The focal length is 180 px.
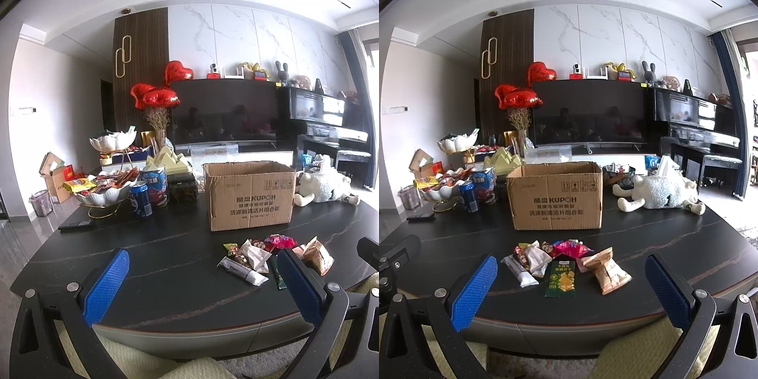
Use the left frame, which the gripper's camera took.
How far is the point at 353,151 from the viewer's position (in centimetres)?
134.1

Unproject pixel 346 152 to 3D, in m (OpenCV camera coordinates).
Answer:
(1.666, -0.428, 1.336)

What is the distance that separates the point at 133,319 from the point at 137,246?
0.21 metres

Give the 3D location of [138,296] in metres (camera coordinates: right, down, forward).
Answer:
(-0.100, 0.199, 0.284)

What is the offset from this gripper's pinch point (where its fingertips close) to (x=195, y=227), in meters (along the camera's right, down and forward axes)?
(0.005, 0.065, 0.362)

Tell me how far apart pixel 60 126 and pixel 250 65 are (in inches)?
108.67

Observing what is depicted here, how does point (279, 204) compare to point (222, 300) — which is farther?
point (279, 204)

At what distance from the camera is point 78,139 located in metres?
2.66

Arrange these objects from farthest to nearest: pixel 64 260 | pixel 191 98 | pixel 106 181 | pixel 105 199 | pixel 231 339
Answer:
pixel 191 98
pixel 106 181
pixel 105 199
pixel 64 260
pixel 231 339

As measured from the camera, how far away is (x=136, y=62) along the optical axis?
1.57m

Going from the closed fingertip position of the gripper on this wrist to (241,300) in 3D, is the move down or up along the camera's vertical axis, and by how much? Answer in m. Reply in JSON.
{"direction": "down", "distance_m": 0.151}

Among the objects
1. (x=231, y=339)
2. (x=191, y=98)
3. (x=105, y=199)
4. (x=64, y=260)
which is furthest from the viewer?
(x=191, y=98)

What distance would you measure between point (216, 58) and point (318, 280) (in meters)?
2.18

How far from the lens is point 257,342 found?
23.7 centimetres

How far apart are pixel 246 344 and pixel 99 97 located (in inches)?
171.06

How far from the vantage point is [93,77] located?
2.84 meters

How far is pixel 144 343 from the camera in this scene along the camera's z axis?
0.23m

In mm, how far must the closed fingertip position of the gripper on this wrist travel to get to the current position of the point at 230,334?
220

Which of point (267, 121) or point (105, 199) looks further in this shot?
point (267, 121)

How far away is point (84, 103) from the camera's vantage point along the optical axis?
8.844 feet

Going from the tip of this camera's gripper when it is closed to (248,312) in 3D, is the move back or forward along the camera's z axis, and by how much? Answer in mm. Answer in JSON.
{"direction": "forward", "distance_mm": 103}

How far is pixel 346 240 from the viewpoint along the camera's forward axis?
0.33m

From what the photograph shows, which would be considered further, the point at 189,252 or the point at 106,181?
the point at 106,181

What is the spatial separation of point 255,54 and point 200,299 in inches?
91.79

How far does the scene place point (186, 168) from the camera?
71.8cm

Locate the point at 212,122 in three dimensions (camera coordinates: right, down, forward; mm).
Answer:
(239, -711, 1795)

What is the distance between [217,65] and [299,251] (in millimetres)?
1992
